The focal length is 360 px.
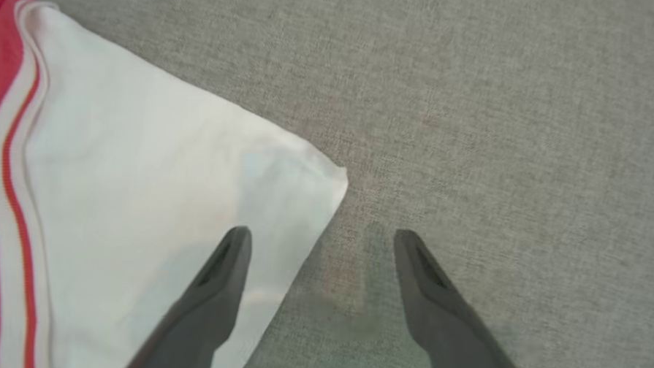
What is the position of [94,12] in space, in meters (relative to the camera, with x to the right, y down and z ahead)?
(-0.089, -0.066, 0.135)

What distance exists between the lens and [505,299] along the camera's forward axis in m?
0.143

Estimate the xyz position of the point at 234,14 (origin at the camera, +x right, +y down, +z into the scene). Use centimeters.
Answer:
(-3.6, -6.6, 14.1)

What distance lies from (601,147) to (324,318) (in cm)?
13.4

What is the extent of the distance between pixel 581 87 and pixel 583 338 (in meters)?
0.104

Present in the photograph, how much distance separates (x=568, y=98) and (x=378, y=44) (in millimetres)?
83

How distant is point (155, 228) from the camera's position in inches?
5.10

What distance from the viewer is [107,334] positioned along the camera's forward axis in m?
0.124

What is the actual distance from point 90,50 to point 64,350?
113 millimetres

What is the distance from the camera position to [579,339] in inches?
5.75

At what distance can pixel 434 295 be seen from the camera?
0.268 ft

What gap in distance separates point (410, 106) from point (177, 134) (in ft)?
0.297

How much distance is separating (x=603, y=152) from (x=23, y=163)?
0.227 meters

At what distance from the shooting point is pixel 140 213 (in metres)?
0.129

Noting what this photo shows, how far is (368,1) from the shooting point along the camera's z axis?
5.86 inches

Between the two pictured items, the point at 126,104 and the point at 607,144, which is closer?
the point at 126,104

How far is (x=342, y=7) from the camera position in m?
0.147

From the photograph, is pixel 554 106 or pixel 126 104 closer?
pixel 126 104

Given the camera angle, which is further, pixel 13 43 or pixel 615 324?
pixel 615 324

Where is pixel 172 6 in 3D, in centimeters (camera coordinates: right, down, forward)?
(-6.0, -6.9, 13.8)

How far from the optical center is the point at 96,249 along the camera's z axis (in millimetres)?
126
